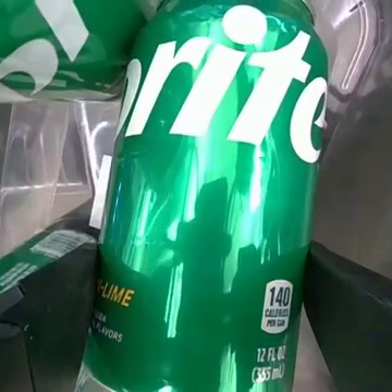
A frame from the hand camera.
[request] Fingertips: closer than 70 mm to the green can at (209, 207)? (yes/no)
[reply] Yes.
